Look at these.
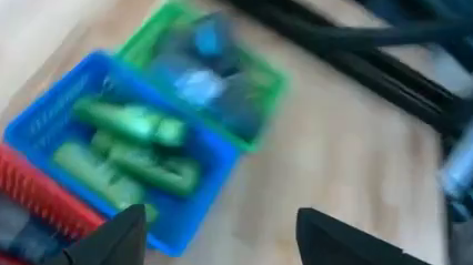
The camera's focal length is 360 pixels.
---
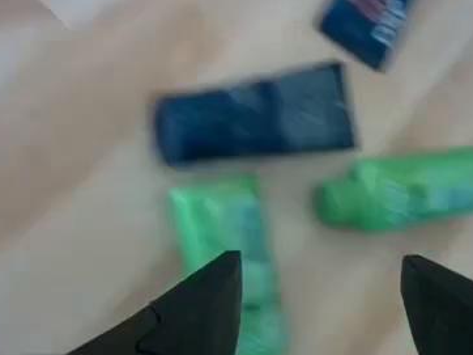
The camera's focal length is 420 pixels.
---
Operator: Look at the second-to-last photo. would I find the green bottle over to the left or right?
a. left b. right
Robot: a.
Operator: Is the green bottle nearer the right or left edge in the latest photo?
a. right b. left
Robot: a.
